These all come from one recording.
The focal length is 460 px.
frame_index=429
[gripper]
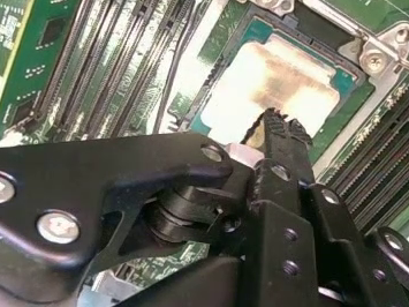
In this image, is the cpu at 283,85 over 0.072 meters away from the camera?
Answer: Yes.
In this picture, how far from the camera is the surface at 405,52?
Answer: 0.164 meters.
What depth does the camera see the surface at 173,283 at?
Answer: 0.075 meters.
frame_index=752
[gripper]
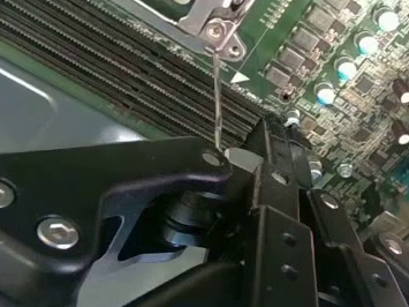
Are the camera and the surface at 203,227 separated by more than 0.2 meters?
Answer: No.
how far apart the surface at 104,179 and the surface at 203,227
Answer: 0.032 meters.
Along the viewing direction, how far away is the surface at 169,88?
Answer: 0.218 meters.
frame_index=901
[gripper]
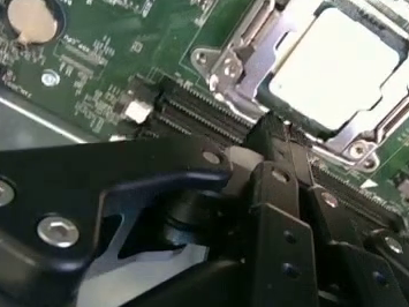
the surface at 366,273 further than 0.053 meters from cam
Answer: Yes.
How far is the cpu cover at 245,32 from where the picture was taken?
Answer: 0.183 meters.
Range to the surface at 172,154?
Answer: 0.106 meters.
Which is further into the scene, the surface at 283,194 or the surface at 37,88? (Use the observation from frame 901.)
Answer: The surface at 37,88.
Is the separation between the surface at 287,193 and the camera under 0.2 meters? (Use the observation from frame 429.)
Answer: Yes.
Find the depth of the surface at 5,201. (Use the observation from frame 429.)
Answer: 0.070 meters.
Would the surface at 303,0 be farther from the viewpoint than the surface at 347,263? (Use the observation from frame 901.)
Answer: Yes.
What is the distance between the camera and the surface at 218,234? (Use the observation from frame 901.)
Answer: 0.112 meters.
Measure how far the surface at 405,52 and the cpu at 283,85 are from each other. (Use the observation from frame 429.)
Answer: 0.046 meters.
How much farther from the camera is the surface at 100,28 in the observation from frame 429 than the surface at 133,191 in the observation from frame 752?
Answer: 0.079 meters.
